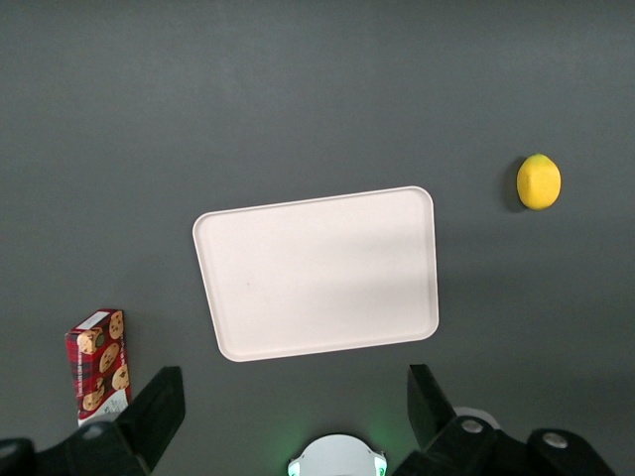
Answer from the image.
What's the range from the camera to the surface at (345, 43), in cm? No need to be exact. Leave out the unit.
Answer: 51
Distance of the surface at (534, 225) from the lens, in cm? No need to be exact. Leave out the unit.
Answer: 58
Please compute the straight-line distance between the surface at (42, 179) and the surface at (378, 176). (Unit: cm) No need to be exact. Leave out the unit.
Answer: 49
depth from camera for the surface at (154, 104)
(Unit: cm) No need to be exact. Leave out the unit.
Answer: 53
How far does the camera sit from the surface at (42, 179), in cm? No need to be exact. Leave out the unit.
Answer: 56
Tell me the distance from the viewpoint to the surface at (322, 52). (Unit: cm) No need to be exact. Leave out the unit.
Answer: 51
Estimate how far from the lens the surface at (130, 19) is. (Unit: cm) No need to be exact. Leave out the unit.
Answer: 50
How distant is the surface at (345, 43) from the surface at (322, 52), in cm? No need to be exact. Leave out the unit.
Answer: 3
